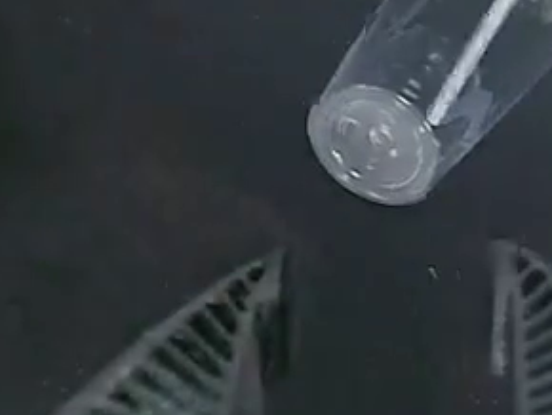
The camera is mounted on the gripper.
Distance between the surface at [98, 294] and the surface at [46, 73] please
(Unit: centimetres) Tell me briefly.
The real-world distance between the surface at [98, 294] and the surface at [46, 73] is approximately 6.2 centimetres.

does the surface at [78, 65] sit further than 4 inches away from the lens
Yes

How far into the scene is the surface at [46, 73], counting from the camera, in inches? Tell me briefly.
From the viewpoint of this photo, the surface at [46, 73] is 9.2 inches away.

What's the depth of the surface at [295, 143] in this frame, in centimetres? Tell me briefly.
The z-distance from the camera to the surface at [295, 143] is 24.8 centimetres.

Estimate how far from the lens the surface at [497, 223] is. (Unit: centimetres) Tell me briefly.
The surface at [497, 223] is at a depth of 26.0 centimetres.

